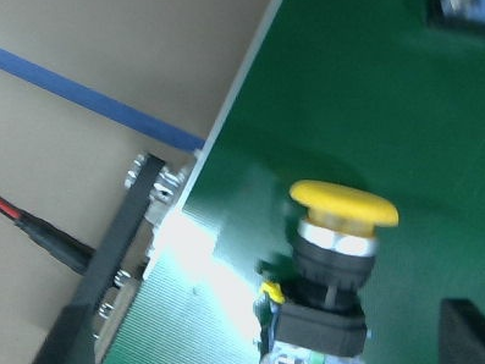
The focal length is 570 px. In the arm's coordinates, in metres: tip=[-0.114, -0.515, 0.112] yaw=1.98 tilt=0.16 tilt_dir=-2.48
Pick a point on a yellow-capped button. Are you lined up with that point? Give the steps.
Yellow-capped button: pixel (348, 210)
Going straight down, the gripper lands at: (256, 263)
Error right in the picture ≈ 0.033 m
Error up in the picture ≈ 0.023 m
Picture right, in the arm's axes = (cos(yaw), sin(yaw)) = (cos(1.98), sin(1.98)) = (-0.398, 0.917)
Picture up, in the arm's axes = (-sin(yaw), cos(yaw)) = (-0.917, -0.398)
Move = error right × picture right + error up × picture up = 0.033 × (-0.398, 0.917) + 0.023 × (-0.917, -0.398) = (-0.034, 0.021) m
Goal = tip + move = (-0.114, -0.515) + (-0.034, 0.021) = (-0.148, -0.494) m
Length of the move = √((-0.034)² + 0.021²) = 0.040 m
Lined up (within 0.02 m)? 0.040 ≥ 0.02, so no
